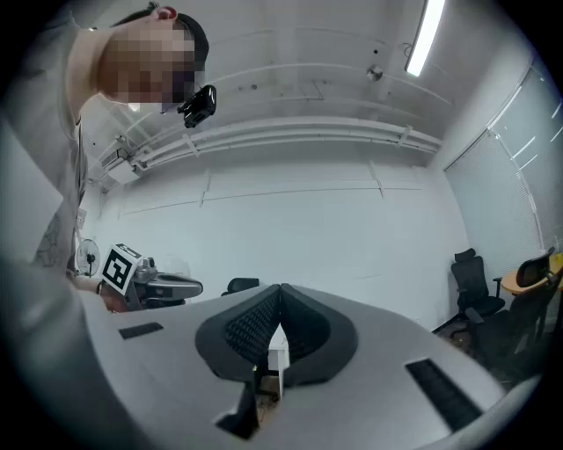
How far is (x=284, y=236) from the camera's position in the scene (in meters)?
1.451

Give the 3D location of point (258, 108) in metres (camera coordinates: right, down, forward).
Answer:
(-0.296, -1.408, 1.339)

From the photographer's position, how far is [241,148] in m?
2.002

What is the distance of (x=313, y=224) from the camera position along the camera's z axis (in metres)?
1.471

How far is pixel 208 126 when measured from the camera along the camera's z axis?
1.408 meters

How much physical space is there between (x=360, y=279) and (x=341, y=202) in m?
0.912

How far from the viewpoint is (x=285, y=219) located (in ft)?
4.977

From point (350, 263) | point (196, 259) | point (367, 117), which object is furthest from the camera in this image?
point (367, 117)

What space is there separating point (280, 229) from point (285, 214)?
19.9 cm

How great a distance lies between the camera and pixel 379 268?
125.0cm

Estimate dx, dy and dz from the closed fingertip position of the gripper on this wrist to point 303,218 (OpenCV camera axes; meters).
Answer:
(0.254, -0.098, 1.397)

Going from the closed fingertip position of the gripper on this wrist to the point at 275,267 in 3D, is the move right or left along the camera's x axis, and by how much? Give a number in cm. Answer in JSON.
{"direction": "left", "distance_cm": 6.0}

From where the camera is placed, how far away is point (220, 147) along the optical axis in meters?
1.543

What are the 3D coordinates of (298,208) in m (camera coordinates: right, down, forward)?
(0.193, -0.160, 1.549)

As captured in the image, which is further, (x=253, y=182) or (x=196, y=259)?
(x=253, y=182)

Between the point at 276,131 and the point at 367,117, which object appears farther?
the point at 367,117

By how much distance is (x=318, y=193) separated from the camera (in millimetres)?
1598

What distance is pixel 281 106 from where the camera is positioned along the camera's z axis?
1.362 m

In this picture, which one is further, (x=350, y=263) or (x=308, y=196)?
(x=308, y=196)

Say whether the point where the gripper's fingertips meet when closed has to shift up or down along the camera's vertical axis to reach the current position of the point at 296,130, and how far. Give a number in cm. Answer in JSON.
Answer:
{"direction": "up", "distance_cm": 114.8}

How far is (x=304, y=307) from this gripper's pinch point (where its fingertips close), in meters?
0.037

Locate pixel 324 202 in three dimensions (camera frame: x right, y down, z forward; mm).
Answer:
(504, -238, 1551)

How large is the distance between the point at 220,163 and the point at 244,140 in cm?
67.2

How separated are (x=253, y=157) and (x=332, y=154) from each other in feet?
3.910

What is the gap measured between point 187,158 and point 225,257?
2.058 metres

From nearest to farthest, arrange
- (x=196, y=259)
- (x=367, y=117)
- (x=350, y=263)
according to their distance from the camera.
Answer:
1. (x=350, y=263)
2. (x=196, y=259)
3. (x=367, y=117)

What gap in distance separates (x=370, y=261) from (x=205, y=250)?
1.913 metres
